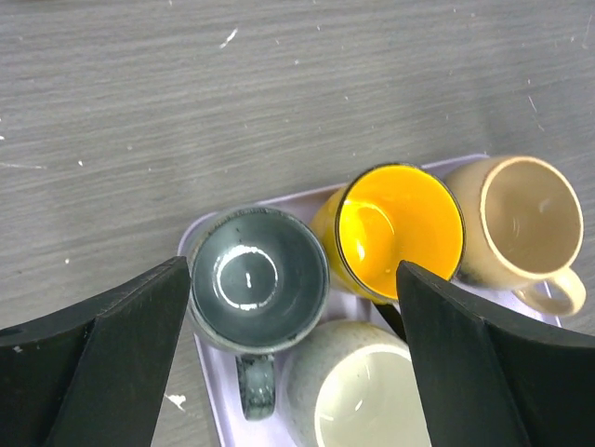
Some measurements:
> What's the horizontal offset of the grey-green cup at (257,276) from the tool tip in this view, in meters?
It comes to 0.028 m to the left.
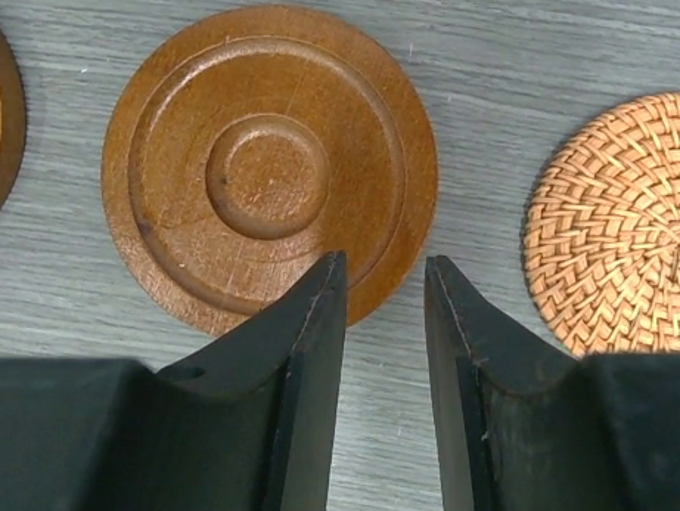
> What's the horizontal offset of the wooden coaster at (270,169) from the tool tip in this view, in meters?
It comes to 0.038 m to the left.
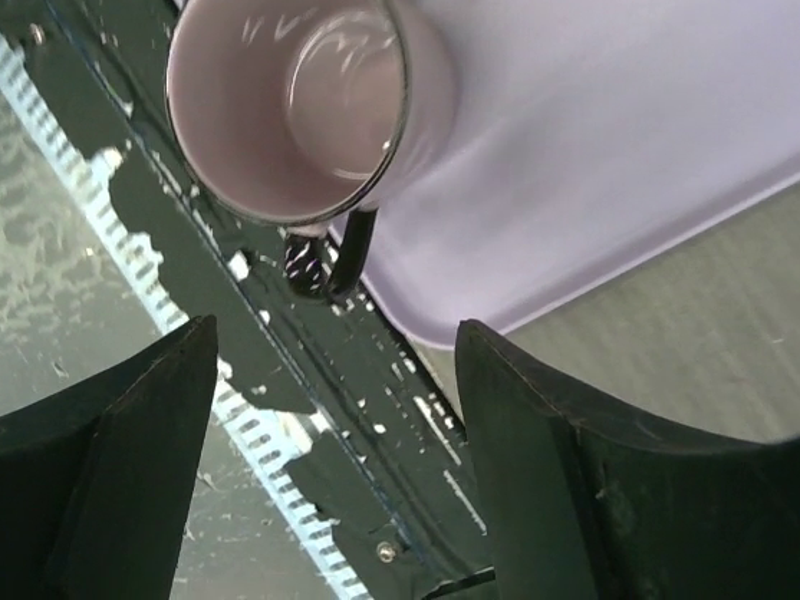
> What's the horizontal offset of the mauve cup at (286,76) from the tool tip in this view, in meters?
It comes to 0.024 m to the left.
